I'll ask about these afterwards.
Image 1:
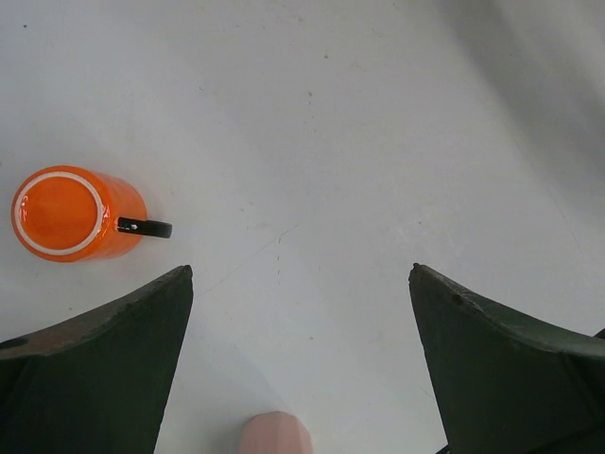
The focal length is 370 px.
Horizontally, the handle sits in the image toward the left.
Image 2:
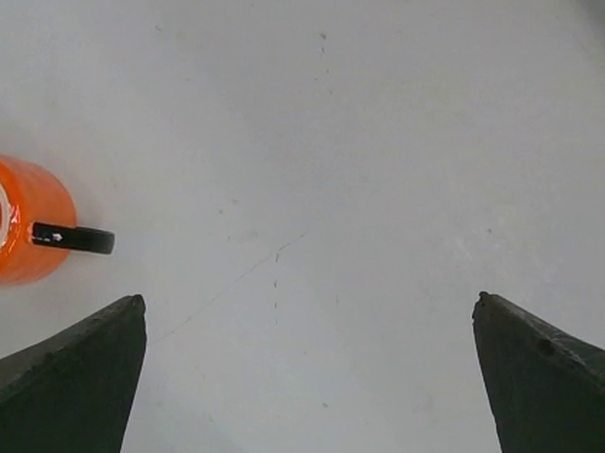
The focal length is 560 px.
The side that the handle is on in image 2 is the left.
